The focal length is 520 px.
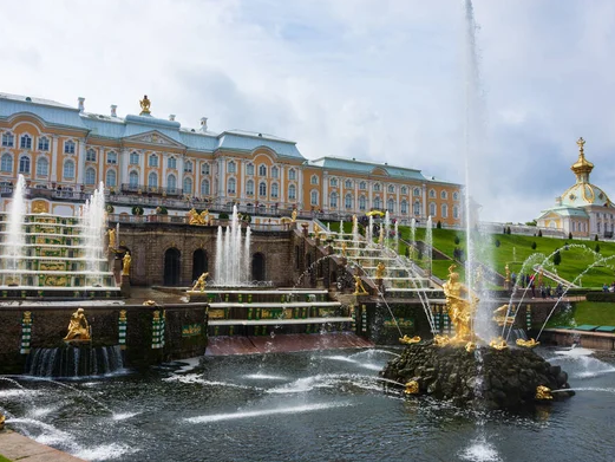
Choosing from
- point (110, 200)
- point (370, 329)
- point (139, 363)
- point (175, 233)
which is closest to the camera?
point (139, 363)

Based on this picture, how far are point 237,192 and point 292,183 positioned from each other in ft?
27.1

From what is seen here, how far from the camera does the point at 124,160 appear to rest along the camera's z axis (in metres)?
63.3

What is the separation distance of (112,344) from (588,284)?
38.5m

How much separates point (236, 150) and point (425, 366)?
2205 inches

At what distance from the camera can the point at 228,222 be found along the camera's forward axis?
136 feet

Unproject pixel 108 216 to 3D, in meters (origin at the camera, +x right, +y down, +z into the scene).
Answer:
(-14.05, -1.00, 36.33)

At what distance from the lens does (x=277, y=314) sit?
25608 mm

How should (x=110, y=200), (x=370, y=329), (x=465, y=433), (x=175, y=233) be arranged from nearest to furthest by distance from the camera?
(x=465, y=433) → (x=370, y=329) → (x=175, y=233) → (x=110, y=200)

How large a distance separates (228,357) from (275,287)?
17.3 metres

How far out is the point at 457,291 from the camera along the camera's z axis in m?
16.8

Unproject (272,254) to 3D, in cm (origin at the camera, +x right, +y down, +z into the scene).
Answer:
(-291, 194, 4266)

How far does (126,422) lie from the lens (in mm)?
12007

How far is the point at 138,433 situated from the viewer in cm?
1126

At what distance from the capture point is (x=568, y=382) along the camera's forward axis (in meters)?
17.7

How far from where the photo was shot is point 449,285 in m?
17.0

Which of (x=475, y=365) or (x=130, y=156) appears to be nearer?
(x=475, y=365)

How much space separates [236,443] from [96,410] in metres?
4.32

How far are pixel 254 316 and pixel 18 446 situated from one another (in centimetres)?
1669

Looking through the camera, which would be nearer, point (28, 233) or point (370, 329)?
point (370, 329)

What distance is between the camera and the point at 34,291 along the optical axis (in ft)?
75.8

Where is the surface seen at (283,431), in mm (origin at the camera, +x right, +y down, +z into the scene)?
(-535, 4528, 11735)

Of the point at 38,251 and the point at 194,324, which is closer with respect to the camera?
the point at 194,324
